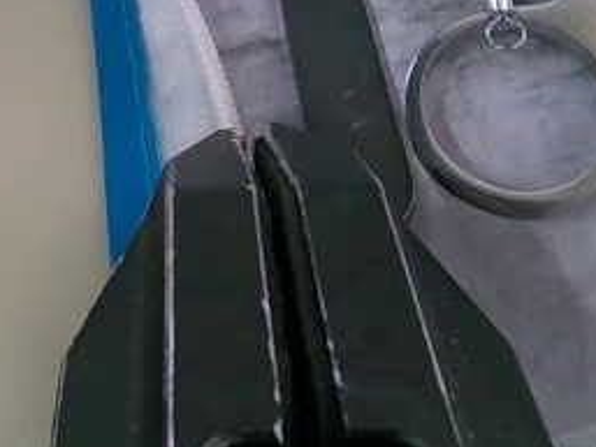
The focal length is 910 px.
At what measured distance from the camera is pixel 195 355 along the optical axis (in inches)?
2.45

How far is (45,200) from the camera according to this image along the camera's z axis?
0.112m

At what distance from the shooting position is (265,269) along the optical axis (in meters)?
0.070

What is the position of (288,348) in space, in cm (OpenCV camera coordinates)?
(-0.1, 0.9, 6.6)

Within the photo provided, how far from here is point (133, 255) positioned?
0.237 feet

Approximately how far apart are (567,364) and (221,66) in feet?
0.175

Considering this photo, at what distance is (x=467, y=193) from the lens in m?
0.105

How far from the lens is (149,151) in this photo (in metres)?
0.109

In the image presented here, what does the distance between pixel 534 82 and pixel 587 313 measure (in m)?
0.029

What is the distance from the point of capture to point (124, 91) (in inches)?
4.47

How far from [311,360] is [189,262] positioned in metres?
0.012

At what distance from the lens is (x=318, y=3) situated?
0.119 meters

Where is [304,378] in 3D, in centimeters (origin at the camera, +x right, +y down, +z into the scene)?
(0.0, 1.0, 6.4)

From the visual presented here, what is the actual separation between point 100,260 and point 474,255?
0.138 feet

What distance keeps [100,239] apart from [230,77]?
0.027 metres

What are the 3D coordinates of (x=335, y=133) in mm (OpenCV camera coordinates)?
(4, -11, 109)

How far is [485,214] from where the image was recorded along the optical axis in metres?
0.104

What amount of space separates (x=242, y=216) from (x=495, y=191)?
4.0 centimetres
